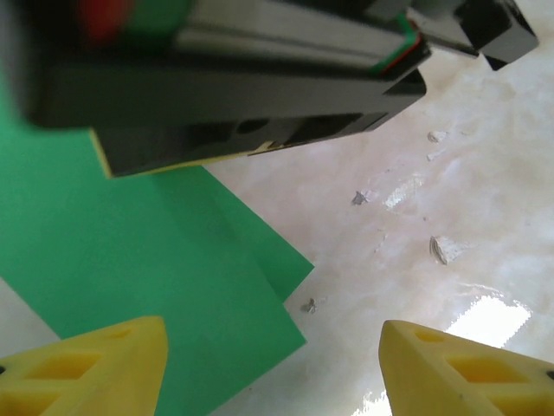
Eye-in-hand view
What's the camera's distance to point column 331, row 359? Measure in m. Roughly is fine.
0.15

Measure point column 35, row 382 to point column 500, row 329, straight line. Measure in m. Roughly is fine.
0.17

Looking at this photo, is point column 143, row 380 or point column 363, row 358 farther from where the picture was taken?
point column 363, row 358

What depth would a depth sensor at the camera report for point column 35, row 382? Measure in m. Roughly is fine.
0.06

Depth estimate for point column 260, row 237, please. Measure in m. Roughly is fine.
0.16

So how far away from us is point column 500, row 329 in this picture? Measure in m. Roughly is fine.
0.15

